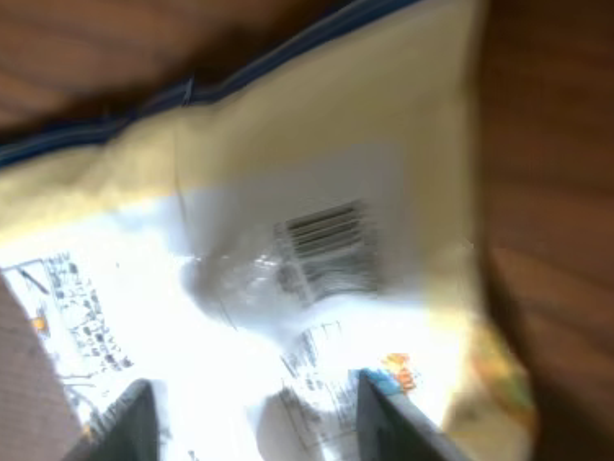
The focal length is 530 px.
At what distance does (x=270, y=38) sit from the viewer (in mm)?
138

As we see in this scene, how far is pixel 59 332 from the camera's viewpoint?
14.8cm

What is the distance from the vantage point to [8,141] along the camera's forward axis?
5.60 inches

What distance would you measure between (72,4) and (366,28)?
7.7 cm

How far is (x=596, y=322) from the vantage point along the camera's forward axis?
0.168 metres

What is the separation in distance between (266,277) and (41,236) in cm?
6.3

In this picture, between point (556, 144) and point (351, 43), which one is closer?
point (351, 43)

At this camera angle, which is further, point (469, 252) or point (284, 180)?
point (469, 252)

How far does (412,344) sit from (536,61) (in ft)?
0.265

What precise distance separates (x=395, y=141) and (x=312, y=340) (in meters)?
0.057

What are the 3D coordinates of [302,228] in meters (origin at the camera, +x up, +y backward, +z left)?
(0.001, -0.136, 0.001)

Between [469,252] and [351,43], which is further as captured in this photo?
[469,252]

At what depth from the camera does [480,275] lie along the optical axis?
16.1cm

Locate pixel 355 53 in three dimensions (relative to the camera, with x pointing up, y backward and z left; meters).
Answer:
(0.043, -0.131, -0.011)

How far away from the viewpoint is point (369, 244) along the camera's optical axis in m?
0.139

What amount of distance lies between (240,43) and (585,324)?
0.424 feet

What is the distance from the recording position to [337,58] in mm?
131

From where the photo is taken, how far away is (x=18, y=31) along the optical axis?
13.4cm

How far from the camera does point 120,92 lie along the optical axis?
0.140 metres

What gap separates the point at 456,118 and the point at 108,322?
4.30 inches

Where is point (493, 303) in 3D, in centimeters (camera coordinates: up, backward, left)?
(-2.1, -16.4, -5.4)
